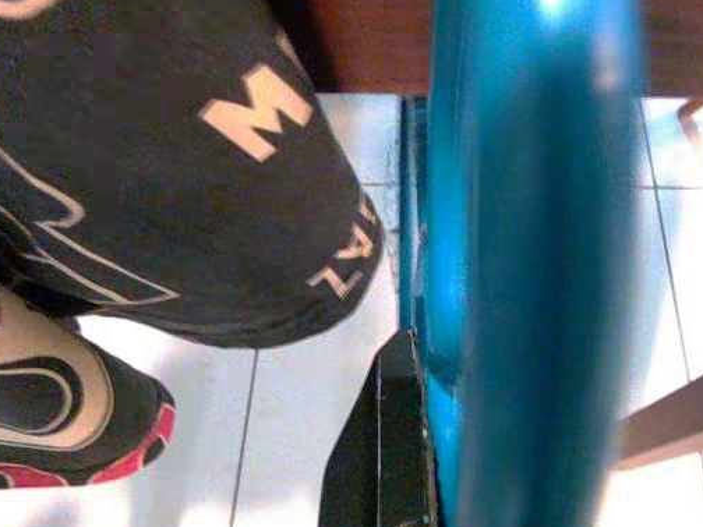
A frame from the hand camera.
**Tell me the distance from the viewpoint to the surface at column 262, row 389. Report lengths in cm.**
69.6

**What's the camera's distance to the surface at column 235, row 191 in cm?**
11.1

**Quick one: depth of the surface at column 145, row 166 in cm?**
10.0

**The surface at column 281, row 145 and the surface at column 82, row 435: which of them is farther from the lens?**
surface at column 82, row 435

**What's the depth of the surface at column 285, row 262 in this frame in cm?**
13.8

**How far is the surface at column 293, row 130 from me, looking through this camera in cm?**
10.7

